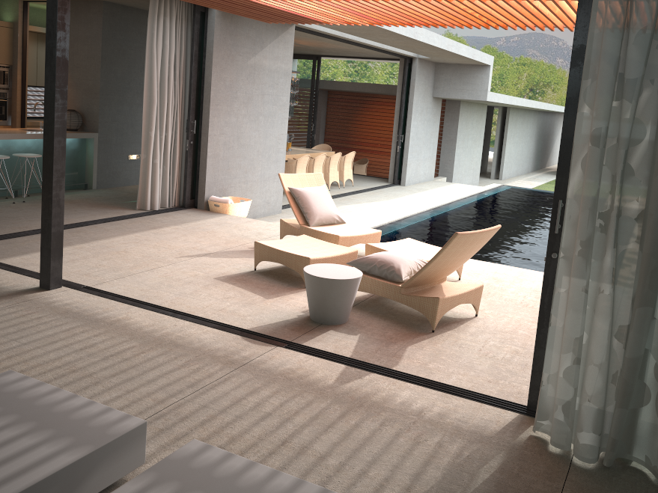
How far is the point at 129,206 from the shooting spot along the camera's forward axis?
9.33m

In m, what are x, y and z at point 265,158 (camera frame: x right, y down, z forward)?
(-1.05, -1.45, 10.86)

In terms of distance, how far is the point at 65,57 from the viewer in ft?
16.8

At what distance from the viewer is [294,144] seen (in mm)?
19133

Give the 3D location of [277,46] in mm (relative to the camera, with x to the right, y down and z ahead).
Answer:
(-845, -3270, 10567)

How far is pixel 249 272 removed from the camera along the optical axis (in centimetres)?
655

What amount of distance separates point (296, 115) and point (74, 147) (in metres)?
9.48

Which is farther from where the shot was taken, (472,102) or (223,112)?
(472,102)

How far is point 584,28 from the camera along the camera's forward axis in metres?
3.50

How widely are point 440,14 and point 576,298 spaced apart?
4.92 meters

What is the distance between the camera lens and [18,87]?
11.1 metres

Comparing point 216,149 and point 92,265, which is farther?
point 216,149

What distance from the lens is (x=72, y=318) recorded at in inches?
192

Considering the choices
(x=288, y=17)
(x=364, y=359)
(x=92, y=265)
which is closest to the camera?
(x=364, y=359)

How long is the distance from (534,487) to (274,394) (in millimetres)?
1500

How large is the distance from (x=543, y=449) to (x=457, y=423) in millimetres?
469

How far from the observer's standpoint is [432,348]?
4.93 meters

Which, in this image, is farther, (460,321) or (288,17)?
(288,17)

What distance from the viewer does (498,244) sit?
10.5m

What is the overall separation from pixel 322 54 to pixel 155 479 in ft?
55.1

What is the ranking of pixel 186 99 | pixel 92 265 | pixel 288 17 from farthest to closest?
pixel 186 99
pixel 288 17
pixel 92 265

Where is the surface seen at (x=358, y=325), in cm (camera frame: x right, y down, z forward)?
(24, 62, 530)

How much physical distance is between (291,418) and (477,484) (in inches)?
40.7
